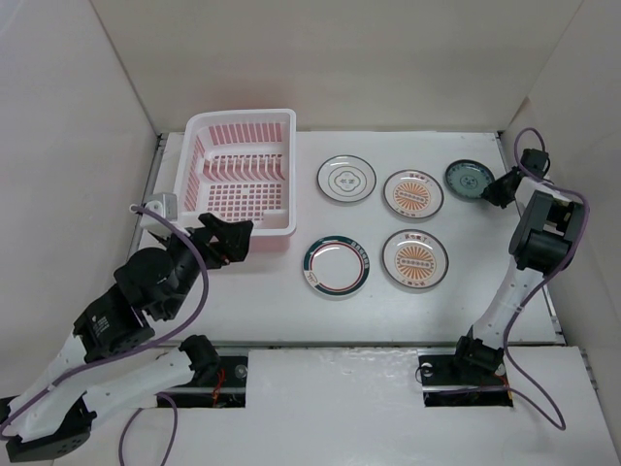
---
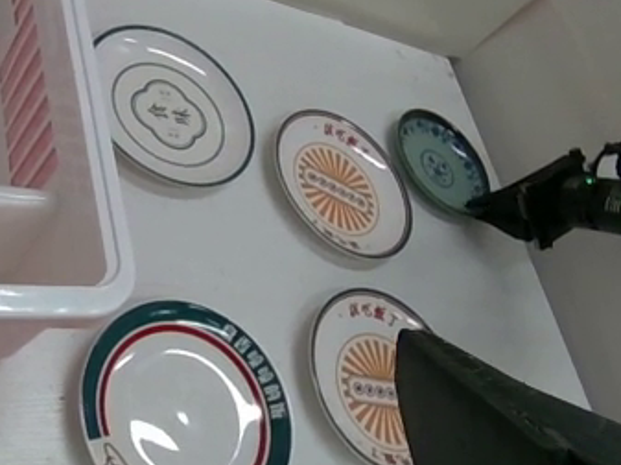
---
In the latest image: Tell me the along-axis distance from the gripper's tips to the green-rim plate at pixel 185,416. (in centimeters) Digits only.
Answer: 17.2
